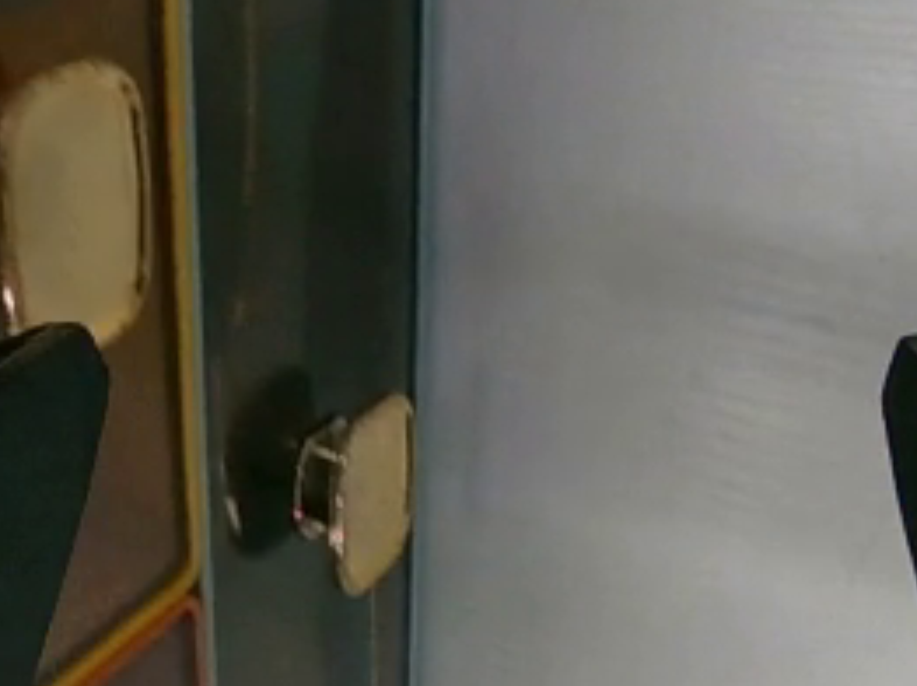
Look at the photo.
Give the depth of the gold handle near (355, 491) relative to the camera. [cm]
The gold handle near (355, 491) sits about 26.4 cm away.
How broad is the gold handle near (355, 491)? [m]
Close to 0.024 m.
